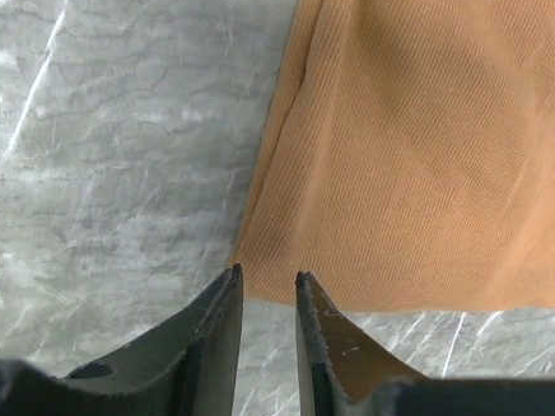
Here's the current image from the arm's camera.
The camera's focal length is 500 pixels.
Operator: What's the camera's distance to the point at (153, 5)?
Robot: 15.7 centimeters
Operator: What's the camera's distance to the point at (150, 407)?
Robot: 6.1 centimeters
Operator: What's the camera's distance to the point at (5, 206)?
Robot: 16.6 centimeters
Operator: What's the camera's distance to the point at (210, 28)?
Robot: 16.6 centimeters
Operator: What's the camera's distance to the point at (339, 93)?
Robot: 17.9 centimeters
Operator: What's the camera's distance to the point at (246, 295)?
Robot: 20.5 centimeters
